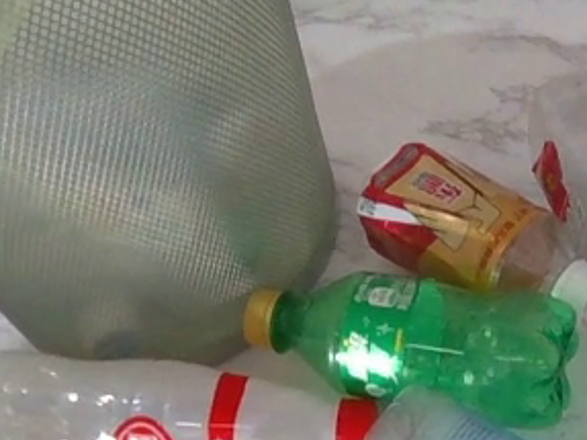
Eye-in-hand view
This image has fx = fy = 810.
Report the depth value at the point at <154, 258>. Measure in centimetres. about 37.1 centimetres
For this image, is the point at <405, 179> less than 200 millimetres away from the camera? no
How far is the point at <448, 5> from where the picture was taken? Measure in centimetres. about 61.4 centimetres
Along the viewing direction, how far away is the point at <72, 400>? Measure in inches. about 15.3 inches
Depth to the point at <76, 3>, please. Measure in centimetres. about 27.9 centimetres
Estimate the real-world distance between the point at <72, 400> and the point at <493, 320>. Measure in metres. about 0.203 metres
